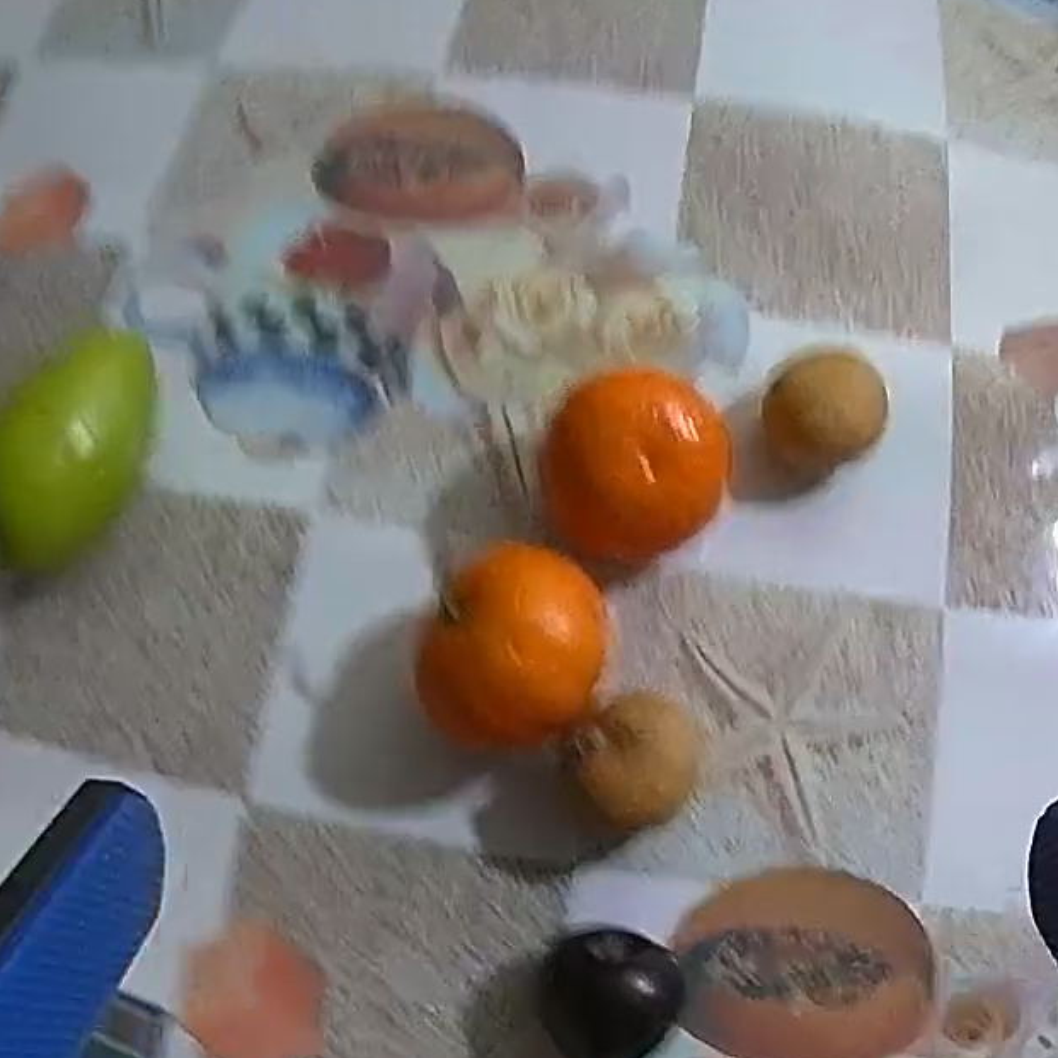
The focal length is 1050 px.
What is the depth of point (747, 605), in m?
0.206
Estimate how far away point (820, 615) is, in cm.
20.5
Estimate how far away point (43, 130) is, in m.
0.257
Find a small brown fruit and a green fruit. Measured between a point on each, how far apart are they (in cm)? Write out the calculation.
Small brown fruit: at (639, 747), depth: about 17.4 cm
Green fruit: at (53, 462), depth: about 18.6 cm
Offset across the image: about 12.4 cm
Depth offset = 18.6 - 17.4 = 1.2 cm
Straight-line distance = sqrt(offset across the image^2 + depth offset^2) = sqrt(12.4^2 + 1.2^2) = 12.5 cm
